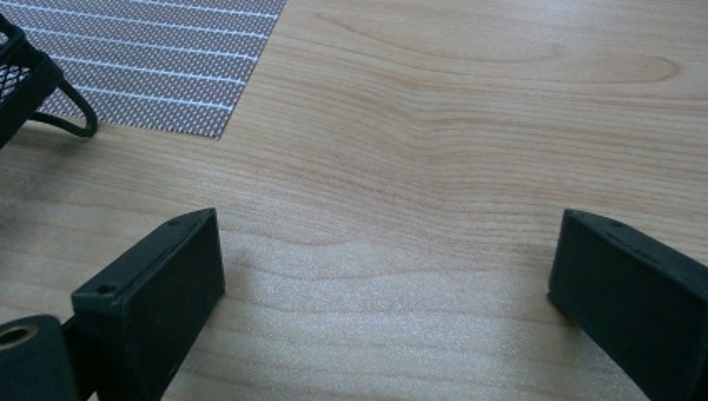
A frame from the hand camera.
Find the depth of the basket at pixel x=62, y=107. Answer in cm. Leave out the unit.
12.7
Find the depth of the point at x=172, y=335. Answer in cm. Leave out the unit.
6.5
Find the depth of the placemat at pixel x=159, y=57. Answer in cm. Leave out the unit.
13.8
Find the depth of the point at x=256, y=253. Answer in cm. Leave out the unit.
10.3
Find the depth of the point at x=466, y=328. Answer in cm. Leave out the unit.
9.3
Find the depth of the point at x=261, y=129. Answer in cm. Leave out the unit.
12.2
